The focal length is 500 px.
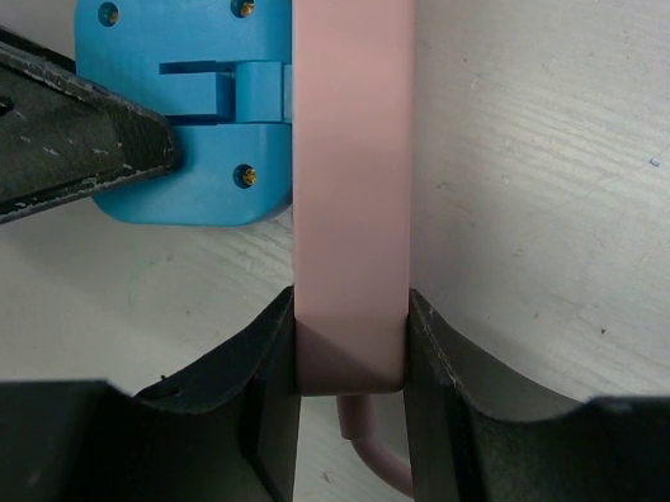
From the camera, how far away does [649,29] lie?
0.417ft

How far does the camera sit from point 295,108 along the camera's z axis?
11.3 cm

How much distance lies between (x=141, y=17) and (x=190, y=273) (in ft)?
0.288

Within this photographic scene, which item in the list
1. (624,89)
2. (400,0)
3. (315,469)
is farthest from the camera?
(315,469)

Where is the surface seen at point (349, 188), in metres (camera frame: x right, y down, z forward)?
(0.003, -0.015, 0.115)

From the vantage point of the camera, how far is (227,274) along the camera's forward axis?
175 mm

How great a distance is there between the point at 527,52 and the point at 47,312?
7.82 inches

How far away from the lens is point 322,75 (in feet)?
0.364

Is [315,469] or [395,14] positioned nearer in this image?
[395,14]

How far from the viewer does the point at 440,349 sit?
96mm

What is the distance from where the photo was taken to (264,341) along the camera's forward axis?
0.102 m

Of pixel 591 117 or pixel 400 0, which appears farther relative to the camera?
pixel 591 117

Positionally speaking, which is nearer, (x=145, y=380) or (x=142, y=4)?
(x=142, y=4)

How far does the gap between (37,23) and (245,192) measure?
135 millimetres

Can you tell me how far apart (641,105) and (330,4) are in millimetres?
88

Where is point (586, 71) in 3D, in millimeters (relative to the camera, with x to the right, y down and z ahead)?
(70, -50, 133)

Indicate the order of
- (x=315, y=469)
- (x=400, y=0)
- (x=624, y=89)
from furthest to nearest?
(x=315, y=469)
(x=624, y=89)
(x=400, y=0)

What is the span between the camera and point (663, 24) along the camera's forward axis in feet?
0.414

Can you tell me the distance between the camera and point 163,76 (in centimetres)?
12.1

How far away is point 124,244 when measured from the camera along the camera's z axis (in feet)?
0.616

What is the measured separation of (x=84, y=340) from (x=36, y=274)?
34mm

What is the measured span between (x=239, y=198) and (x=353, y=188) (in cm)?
2.9

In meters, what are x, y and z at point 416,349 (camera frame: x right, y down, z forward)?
(0.018, 0.021, 0.108)
